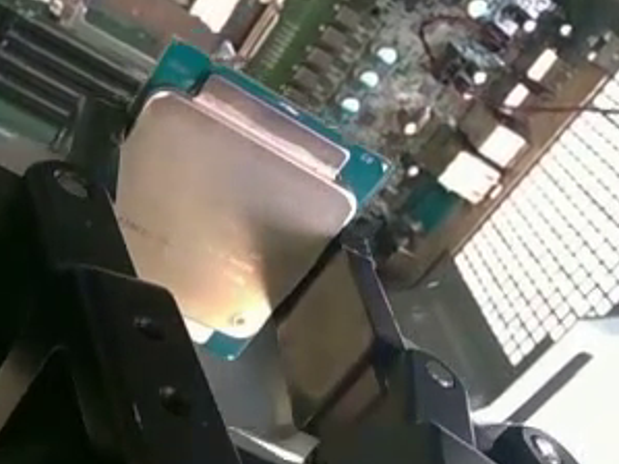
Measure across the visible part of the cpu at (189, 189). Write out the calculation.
Real size ≈ 4.1 cm
Opposite edges: (119, 147), (312, 264)
Size in the image = √((312 − 119)² + (264 − 147)²) = 226 px
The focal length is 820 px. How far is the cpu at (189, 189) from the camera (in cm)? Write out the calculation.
Depth = focal length × real size / size in the image = 820 × 4.1 / 226 = 14.9 cm
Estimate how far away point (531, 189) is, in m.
0.34
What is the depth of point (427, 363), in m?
0.12
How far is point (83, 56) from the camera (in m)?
0.35
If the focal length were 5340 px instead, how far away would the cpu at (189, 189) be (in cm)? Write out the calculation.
Depth = focal length × real size / size in the image = 5340 × 4.1 / 226 = 96.9 cm
